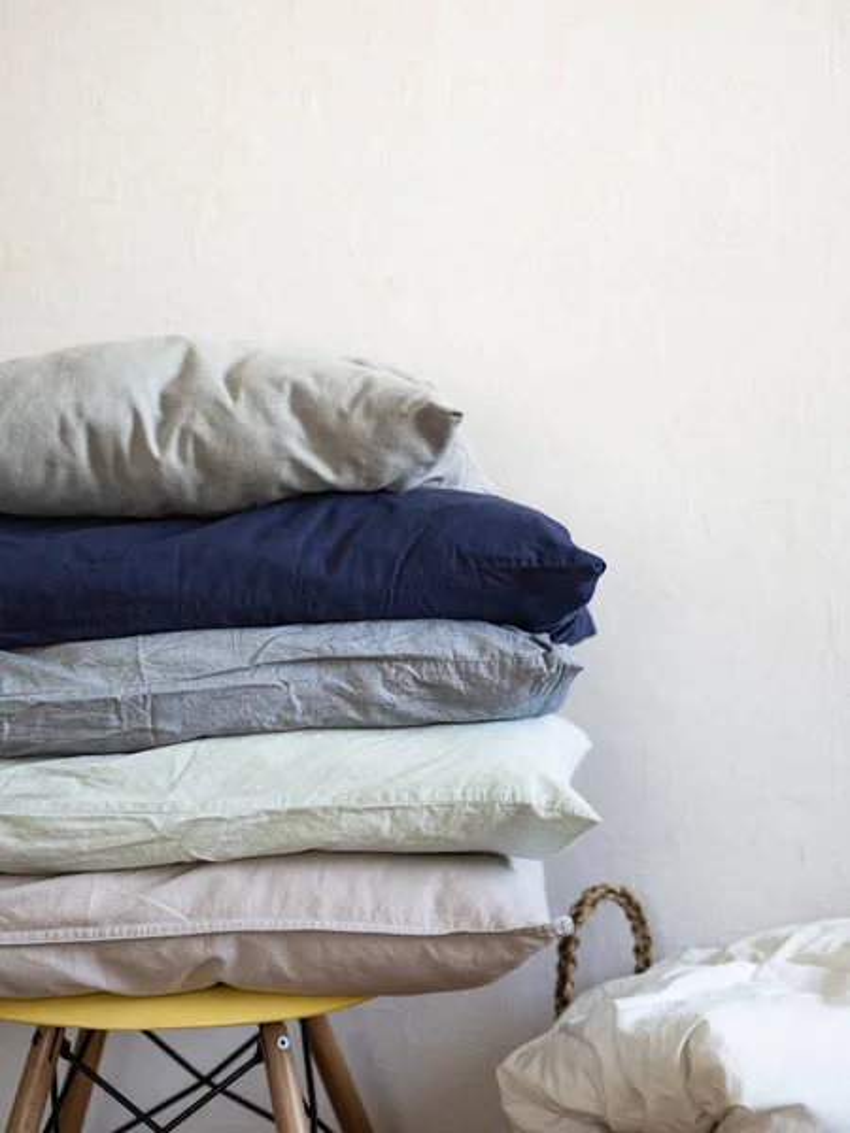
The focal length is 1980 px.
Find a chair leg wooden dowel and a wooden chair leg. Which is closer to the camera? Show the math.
Chair leg wooden dowel: at (337, 1077), depth ≈ 205.9 cm
Wooden chair leg: at (282, 1081), depth ≈ 176.9 cm
Depths: 176.9 < 205.9
Answer: wooden chair leg
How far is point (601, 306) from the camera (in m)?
2.19
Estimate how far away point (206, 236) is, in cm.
223.5
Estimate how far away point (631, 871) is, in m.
2.21
